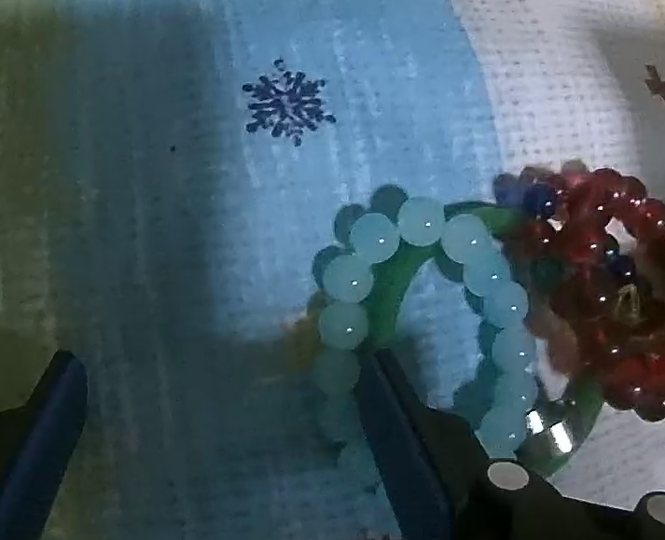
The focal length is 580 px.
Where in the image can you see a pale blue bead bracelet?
(437, 326)

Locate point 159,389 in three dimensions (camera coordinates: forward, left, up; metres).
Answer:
(0.118, 0.036, -0.026)

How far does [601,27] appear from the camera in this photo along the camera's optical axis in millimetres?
177

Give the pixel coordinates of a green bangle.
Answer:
(391, 298)

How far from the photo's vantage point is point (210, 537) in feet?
0.370

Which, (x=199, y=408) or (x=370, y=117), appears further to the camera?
(x=370, y=117)

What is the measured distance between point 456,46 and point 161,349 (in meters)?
0.117

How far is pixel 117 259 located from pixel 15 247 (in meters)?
0.024

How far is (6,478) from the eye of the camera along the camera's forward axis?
0.216ft

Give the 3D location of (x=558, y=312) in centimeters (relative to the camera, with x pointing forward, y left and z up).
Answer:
(14.2, -5.9, -1.2)

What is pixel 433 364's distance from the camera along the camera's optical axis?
0.136 metres

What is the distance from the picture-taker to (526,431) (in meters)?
0.138

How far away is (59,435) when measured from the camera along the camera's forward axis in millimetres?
84

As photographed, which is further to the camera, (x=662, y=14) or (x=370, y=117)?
(x=662, y=14)

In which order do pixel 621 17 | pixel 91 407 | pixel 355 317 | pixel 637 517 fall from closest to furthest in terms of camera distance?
pixel 637 517
pixel 91 407
pixel 355 317
pixel 621 17

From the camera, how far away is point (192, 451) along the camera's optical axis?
11.6 centimetres

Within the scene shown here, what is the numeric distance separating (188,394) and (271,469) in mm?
25

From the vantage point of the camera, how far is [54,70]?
0.127 metres

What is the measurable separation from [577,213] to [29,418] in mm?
134
